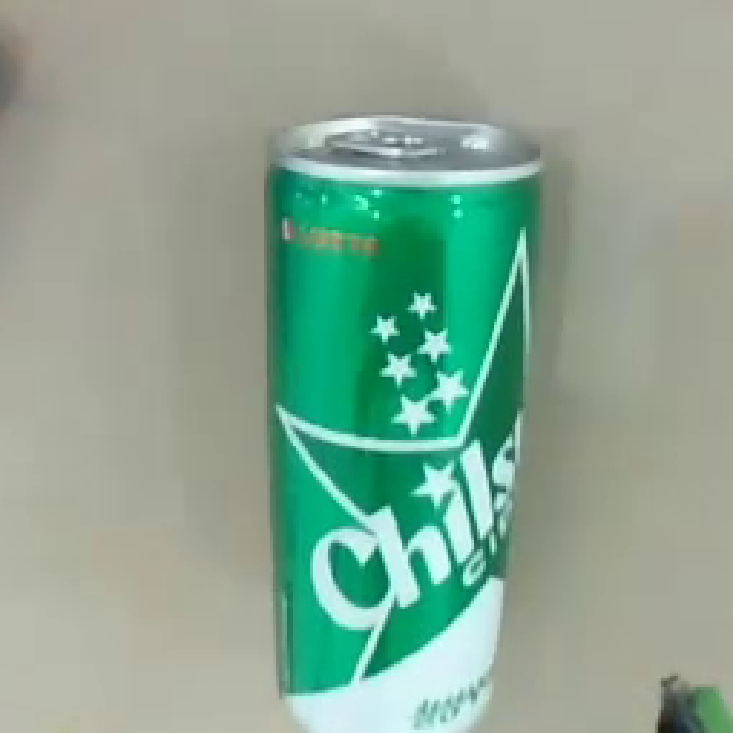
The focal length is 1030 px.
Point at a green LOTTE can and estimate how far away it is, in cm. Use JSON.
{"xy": [398, 217], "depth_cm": 16.7}
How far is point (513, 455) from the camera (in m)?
0.20
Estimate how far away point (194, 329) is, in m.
0.24
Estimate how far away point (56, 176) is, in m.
0.23
